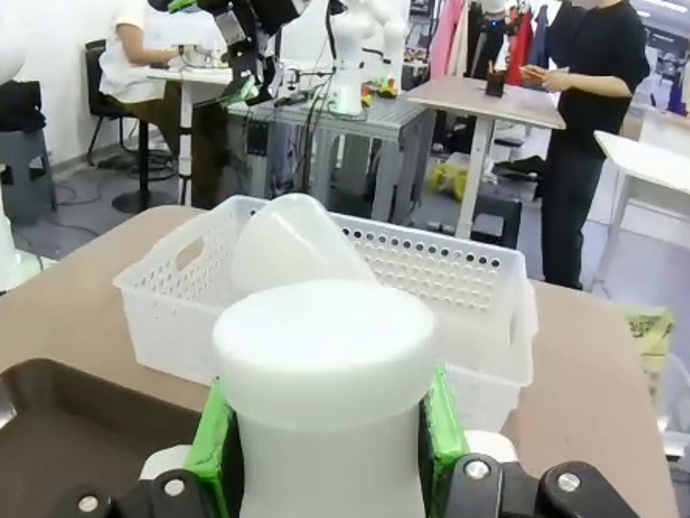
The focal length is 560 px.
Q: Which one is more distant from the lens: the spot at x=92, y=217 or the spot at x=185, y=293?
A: spot at x=92, y=217
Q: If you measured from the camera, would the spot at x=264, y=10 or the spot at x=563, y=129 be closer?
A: spot at x=264, y=10
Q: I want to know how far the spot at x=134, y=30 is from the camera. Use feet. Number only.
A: 7.7
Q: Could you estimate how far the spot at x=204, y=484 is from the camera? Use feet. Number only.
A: 0.3
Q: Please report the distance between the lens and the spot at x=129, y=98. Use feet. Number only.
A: 8.2
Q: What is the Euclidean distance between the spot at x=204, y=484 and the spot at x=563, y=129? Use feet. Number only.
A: 7.2
